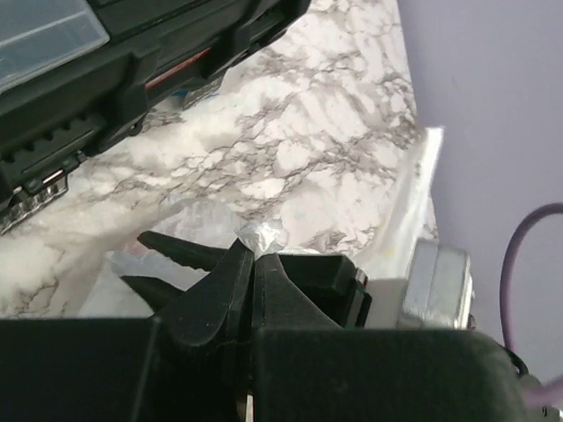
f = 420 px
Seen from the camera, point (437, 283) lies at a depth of 174 millimetres.
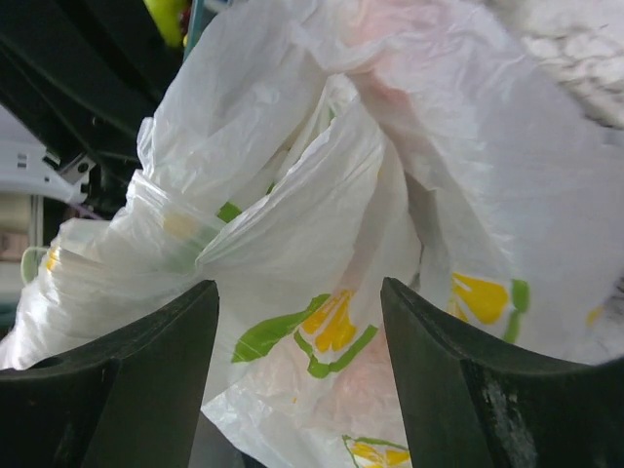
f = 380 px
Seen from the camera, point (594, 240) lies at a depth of 149 millimetres.
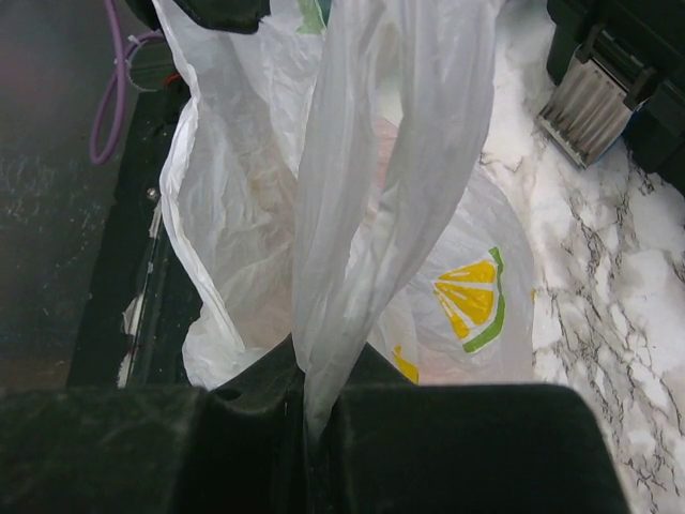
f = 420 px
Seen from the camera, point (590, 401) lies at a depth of 304 millimetres.
